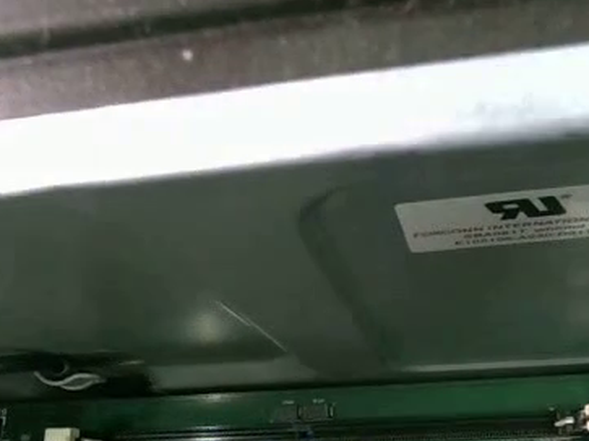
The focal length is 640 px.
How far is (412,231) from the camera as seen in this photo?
7.9 centimetres

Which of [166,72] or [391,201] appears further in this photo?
[391,201]

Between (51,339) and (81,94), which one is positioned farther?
(51,339)

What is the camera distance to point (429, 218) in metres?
0.076

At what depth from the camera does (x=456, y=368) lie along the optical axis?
0.540ft

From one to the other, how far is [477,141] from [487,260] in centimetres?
5.6

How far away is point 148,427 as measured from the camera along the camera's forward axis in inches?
7.38

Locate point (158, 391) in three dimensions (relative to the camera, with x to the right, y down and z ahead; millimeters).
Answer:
(-40, 51, 190)

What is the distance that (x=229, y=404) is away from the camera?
0.604 ft

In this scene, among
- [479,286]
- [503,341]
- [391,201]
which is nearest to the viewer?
[391,201]

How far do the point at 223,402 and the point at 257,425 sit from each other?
13 mm

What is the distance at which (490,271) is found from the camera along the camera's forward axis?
0.094 meters

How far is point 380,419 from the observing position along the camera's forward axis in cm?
17.2

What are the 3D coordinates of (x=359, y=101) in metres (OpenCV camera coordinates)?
(0.004, -0.007, 0.039)

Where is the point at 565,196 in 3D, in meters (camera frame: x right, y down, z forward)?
(0.030, -0.003, 0.070)

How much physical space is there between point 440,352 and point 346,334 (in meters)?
0.030

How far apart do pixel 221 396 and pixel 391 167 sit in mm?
154

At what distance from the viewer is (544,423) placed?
0.521 ft

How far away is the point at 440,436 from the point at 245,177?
0.477 ft

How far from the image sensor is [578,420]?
149mm

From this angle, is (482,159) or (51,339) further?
(51,339)

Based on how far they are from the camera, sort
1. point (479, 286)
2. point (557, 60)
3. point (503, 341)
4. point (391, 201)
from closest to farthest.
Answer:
point (557, 60) → point (391, 201) → point (479, 286) → point (503, 341)
